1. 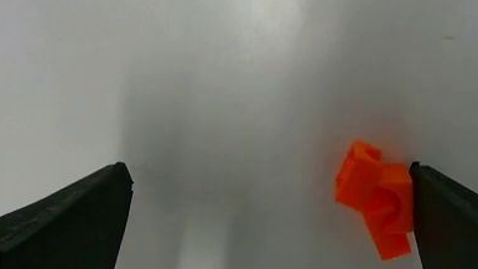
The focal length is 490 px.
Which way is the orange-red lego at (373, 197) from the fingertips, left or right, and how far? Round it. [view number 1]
0.03 meters right
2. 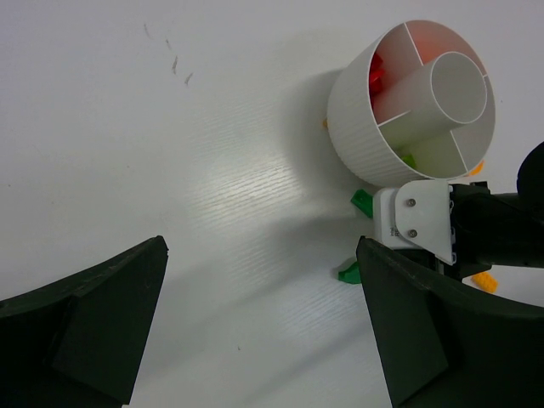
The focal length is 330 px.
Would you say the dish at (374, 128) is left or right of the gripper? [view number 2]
right
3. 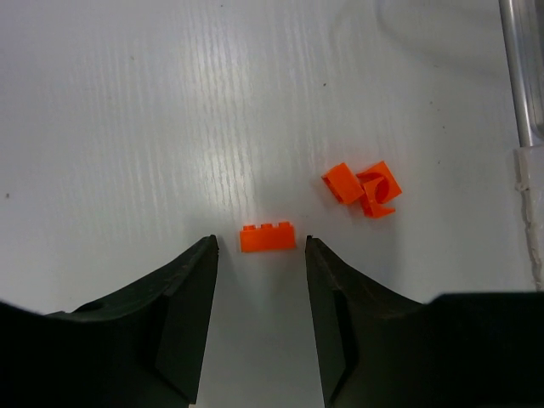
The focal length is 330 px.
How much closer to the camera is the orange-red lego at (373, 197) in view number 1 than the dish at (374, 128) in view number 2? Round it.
0.13 meters
